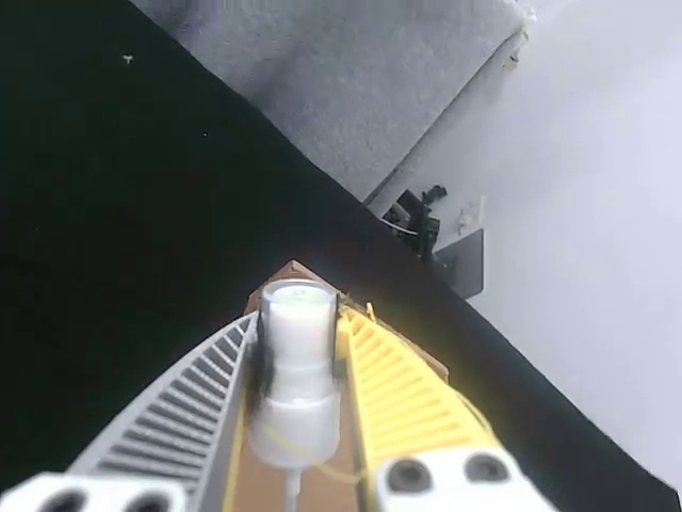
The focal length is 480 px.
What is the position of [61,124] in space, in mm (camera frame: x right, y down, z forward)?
(-174, -81, 316)

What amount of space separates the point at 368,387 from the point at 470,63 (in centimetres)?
51.9

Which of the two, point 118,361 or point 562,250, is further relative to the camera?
point 562,250

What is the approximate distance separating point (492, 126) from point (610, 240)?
0.889 metres

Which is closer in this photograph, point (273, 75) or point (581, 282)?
point (273, 75)

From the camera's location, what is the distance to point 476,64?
1.785 ft

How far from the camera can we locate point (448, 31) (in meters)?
0.519

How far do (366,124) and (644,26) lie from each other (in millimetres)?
1306

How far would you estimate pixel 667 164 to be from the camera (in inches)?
42.22

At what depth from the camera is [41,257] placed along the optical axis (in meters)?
0.269

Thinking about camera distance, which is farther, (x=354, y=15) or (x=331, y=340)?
(x=354, y=15)

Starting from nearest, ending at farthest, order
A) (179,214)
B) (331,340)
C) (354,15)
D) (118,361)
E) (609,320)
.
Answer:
(331,340) → (118,361) → (179,214) → (354,15) → (609,320)

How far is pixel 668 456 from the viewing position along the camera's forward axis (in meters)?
0.760

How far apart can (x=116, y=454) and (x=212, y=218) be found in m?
0.289

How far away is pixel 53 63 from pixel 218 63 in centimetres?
21.8

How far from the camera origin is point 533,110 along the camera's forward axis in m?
1.688

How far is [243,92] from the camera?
0.549 meters

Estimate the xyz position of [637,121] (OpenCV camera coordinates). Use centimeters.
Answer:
(78.3, -32.2, 123.0)

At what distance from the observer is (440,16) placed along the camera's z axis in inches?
20.02

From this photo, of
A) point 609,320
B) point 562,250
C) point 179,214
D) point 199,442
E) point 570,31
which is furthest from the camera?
point 570,31

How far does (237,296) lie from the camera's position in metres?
0.342

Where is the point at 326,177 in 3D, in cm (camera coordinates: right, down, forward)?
(-0.3, -7.1, 48.3)

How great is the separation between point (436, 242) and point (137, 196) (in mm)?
1605
